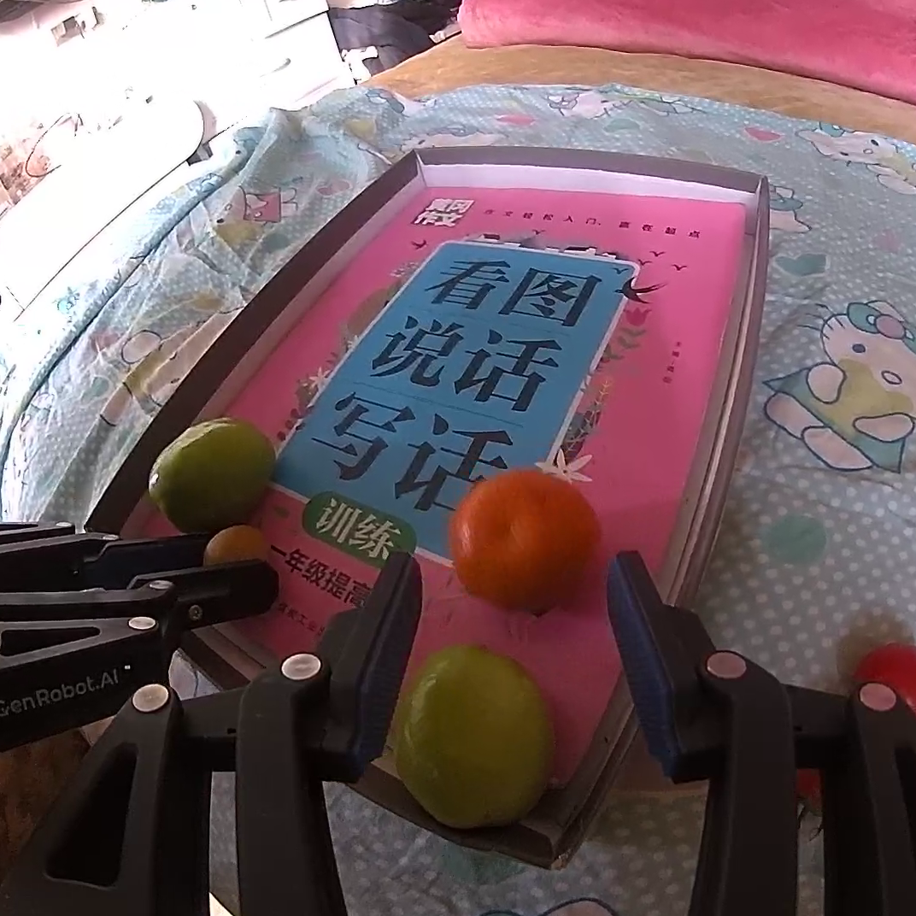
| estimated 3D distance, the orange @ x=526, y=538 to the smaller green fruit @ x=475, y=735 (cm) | 5.4 |
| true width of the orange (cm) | 4.1 |
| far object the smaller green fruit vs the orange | orange |
